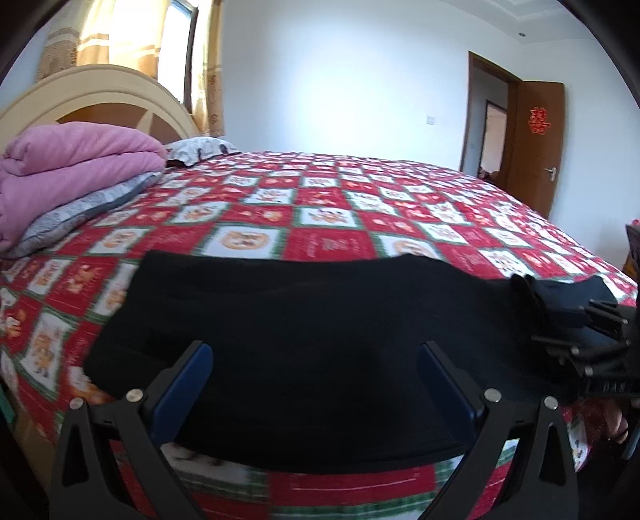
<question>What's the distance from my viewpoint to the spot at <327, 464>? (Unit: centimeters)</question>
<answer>about 8.9cm</answer>
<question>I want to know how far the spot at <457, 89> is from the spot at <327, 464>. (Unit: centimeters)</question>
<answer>about 299.0cm</answer>
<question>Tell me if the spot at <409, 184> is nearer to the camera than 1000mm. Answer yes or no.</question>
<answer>yes</answer>
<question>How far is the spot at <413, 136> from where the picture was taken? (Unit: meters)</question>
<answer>about 2.039m</answer>
